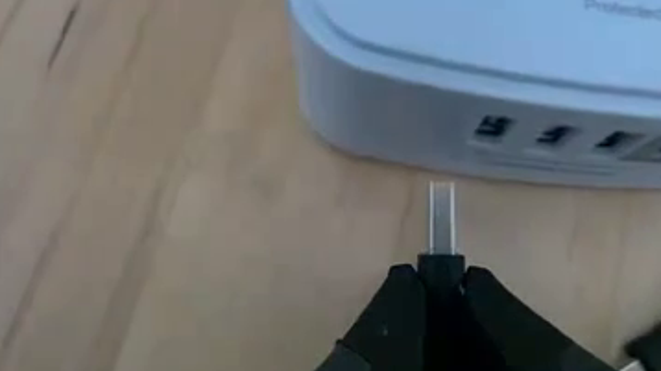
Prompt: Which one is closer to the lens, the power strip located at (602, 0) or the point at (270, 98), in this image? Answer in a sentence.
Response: Between the point at (270, 98) and the power strip located at (602, 0), the nearer to the camera turns out to be the power strip located at (602, 0).

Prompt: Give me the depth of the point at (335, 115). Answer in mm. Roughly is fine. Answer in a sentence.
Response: Relative to the camera, the point at (335, 115) sits at a depth of 98 millimetres.

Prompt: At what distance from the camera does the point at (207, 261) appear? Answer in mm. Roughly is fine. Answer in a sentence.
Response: The point at (207, 261) appears at a camera distance of 115 millimetres.

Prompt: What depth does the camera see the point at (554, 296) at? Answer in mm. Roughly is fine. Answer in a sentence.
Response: The camera is separated from the point at (554, 296) by 113 millimetres.

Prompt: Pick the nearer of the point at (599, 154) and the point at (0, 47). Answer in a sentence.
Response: Between the point at (599, 154) and the point at (0, 47), the one that comes first in depth is the point at (599, 154).

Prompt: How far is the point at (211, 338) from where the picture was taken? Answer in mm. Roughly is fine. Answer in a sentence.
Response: Relative to the camera, the point at (211, 338) sits at a depth of 111 millimetres.

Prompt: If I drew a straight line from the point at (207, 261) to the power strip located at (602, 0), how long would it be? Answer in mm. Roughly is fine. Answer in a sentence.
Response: The distance separating the point at (207, 261) and the power strip located at (602, 0) is roughly 80 millimetres.

